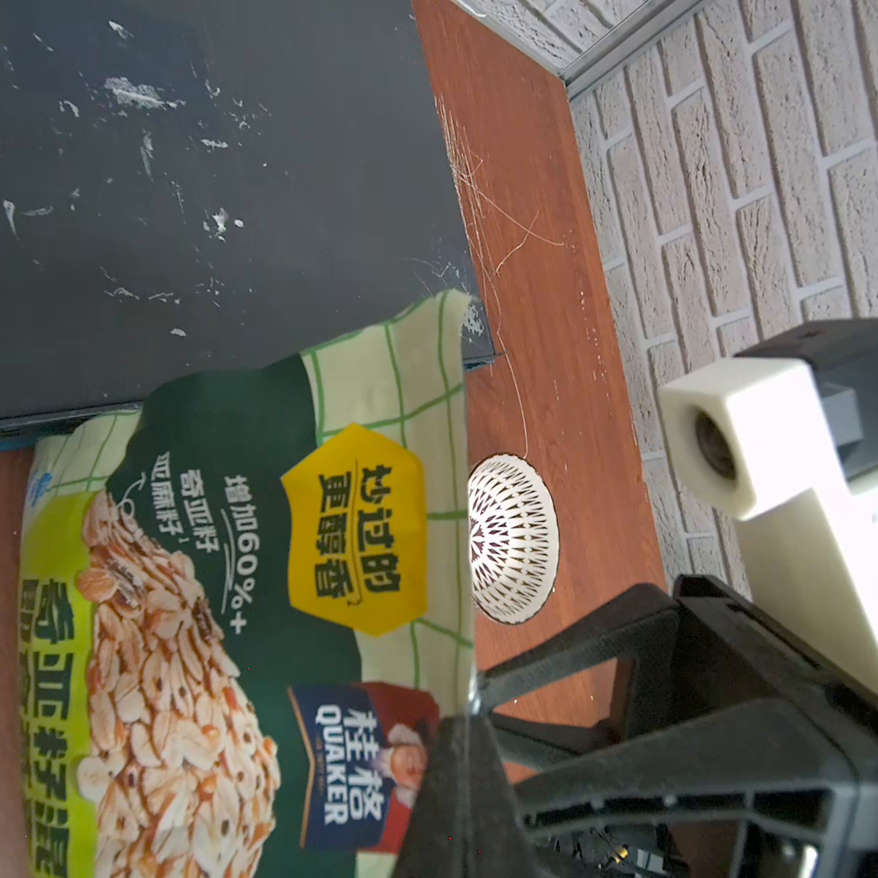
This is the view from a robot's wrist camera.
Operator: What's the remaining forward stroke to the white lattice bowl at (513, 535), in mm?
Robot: About 263 mm along the axis.
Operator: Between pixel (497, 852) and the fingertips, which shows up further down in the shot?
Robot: Pixel (497, 852) is further down in the shot.
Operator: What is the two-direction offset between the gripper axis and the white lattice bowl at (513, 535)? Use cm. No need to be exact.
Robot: Move the gripper 4 cm to the right and 15 cm down.
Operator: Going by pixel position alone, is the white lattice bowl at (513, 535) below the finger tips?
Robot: No.
